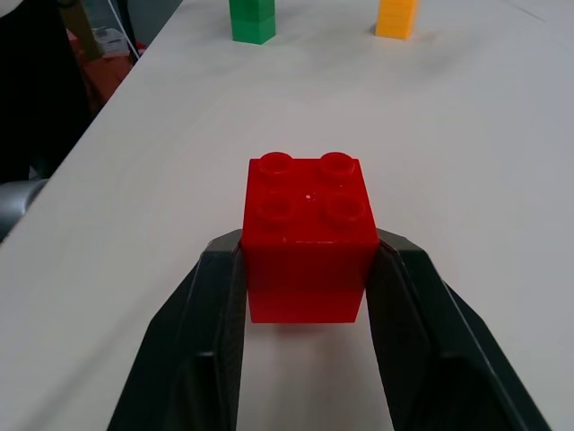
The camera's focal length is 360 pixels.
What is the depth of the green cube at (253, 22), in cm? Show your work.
Physical span ≈ 3.7 cm
Opposite edges: (230, 22), (274, 22)
Span in the image = 274 − 230 = 44 px
Distance from the camera = focal length × physical span ÷ span in the image = 360 × 3.7 ÷ 44 = 30.3 cm
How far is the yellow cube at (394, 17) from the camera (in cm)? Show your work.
Physical span ≈ 3.3 cm
Opposite edges: (377, 15), (415, 21)
Span in the image = √((415 − 377)² + (21 − 15)²) = 38 px
Distance from the camera = focal length × physical span ÷ span in the image = 360 × 3.3 ÷ 38 = 31.3 cm
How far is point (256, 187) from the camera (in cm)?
9.2
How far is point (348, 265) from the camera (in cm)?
8.4
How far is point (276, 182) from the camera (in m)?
0.093
